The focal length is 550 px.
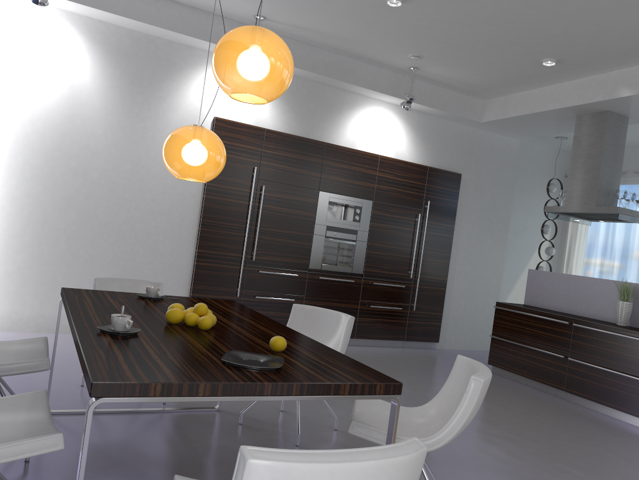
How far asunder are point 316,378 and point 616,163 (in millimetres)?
5727

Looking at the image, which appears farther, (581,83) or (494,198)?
(494,198)

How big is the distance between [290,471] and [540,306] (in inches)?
242

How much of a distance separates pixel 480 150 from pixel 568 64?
2.25 m

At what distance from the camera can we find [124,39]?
5726 mm

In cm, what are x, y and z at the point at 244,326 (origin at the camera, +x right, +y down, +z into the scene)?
(-40, 46, 292)

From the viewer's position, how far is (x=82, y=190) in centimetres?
563

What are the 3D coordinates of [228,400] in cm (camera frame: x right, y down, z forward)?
(-30, 52, 181)

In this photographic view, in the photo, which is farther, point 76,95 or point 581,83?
point 581,83

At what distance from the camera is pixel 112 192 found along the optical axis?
5.76m

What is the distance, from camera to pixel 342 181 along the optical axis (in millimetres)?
6933

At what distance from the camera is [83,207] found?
18.5 ft

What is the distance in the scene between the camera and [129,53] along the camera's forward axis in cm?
576

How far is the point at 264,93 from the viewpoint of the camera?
235cm

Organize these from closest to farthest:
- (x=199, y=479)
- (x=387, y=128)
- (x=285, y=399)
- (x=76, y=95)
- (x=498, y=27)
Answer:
(x=285, y=399), (x=199, y=479), (x=498, y=27), (x=76, y=95), (x=387, y=128)

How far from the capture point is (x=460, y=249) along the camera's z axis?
795 centimetres

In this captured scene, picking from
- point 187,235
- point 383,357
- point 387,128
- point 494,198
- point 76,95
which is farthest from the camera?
point 494,198

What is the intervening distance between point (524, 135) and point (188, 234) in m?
5.02

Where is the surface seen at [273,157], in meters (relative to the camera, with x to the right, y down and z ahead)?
(-0.54, -0.96, 6.49)

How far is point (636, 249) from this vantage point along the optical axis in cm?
877

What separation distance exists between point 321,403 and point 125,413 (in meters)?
1.53

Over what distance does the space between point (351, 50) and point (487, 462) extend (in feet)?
15.1

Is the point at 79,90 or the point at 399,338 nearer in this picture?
the point at 79,90
